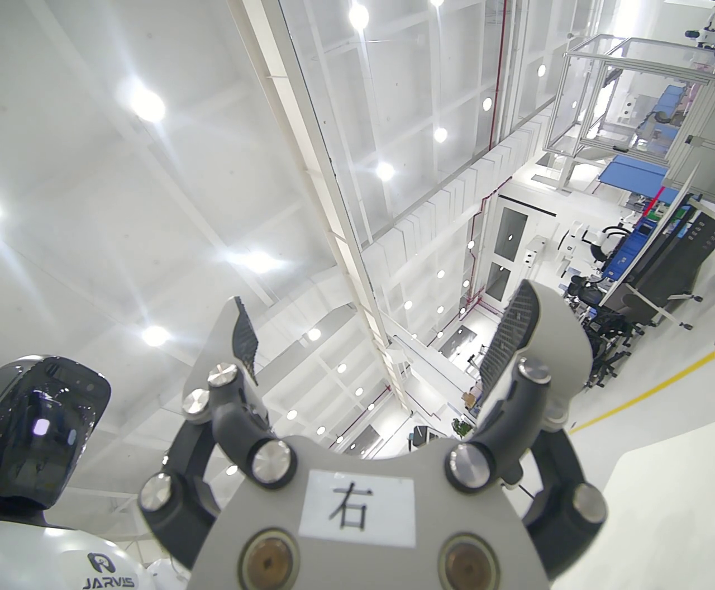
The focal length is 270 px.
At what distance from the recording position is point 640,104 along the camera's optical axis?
8.391 ft

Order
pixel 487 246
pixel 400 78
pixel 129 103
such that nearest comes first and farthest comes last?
1. pixel 129 103
2. pixel 400 78
3. pixel 487 246

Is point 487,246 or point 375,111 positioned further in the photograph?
point 487,246

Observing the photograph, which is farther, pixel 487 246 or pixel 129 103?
pixel 487 246

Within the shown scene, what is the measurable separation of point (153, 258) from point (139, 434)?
95.63 inches

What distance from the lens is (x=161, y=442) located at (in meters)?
3.523

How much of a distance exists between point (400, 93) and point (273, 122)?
194.1 cm

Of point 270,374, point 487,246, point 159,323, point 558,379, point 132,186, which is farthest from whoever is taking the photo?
point 487,246

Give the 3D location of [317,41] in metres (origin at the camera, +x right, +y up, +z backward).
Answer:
(-0.532, 2.677, -2.829)

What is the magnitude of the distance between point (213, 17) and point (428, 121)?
3.166m

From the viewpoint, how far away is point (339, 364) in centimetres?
543.3

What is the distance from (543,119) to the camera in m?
5.036

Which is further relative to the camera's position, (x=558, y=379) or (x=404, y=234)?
(x=404, y=234)

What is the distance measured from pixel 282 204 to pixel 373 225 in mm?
1664

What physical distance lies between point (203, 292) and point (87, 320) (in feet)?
4.133

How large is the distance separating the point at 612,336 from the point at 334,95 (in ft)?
17.170

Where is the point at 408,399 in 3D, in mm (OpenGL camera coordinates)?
(1106, -2901, -6472)

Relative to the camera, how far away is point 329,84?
3197 millimetres

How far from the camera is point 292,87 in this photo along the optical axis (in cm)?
263.9

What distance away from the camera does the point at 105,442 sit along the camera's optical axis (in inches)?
125.09

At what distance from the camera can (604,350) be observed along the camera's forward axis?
3.749 metres

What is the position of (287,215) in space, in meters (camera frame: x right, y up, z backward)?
(-1.053, 0.915, -3.698)

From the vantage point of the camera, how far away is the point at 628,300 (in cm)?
293.3
